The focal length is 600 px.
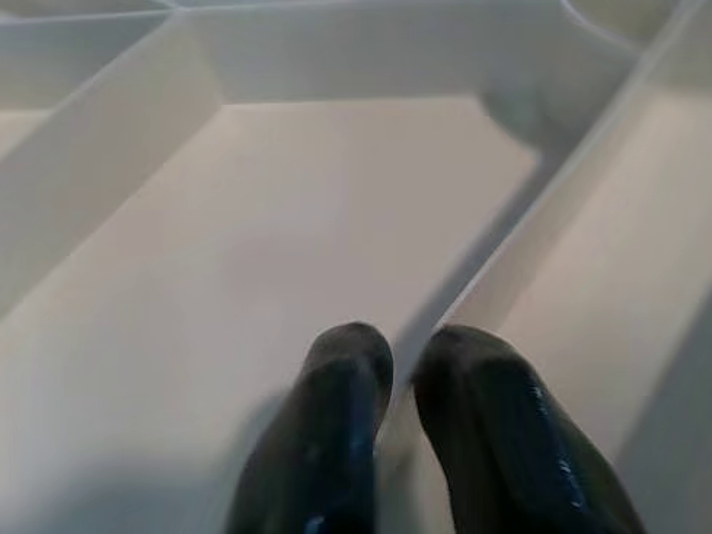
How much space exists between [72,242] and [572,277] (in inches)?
5.00

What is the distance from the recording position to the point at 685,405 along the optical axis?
106 millimetres

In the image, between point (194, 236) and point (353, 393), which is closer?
point (353, 393)

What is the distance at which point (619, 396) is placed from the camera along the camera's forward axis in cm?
11.2

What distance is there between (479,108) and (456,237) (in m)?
0.042

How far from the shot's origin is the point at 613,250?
12.5 centimetres

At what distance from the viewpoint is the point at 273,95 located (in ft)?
0.585

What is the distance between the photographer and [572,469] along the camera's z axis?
0.063m

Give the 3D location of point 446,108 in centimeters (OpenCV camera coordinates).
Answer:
(2.4, -4.3, 16.1)

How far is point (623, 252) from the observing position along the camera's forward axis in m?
0.124

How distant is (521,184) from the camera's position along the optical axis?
0.149 metres

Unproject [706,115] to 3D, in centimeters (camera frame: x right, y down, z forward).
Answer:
(8.1, -3.5, 13.6)

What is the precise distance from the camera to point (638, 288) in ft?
0.395

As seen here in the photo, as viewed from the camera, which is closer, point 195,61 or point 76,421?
point 76,421

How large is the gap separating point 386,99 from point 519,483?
12.8cm

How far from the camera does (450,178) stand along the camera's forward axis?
0.147 metres

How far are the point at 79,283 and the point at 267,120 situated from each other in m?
0.069

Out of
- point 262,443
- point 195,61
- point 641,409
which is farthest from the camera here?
point 195,61

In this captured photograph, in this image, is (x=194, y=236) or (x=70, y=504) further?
(x=194, y=236)

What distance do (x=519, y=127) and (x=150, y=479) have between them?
0.119 m

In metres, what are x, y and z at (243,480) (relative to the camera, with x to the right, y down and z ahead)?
(-0.013, 0.025, 0.069)

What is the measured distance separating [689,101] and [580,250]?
4.7 centimetres

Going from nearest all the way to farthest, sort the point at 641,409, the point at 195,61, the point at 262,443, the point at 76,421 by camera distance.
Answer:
the point at 262,443, the point at 641,409, the point at 76,421, the point at 195,61
